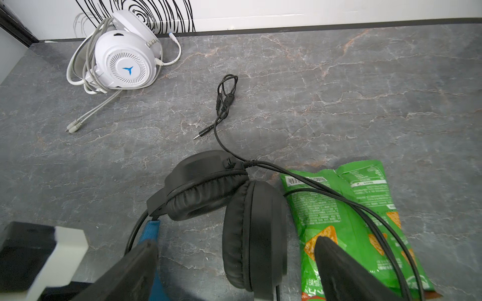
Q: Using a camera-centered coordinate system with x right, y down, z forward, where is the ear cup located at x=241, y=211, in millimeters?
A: (5, 52, 151)
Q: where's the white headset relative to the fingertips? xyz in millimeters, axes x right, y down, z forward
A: (-207, -206, 204)
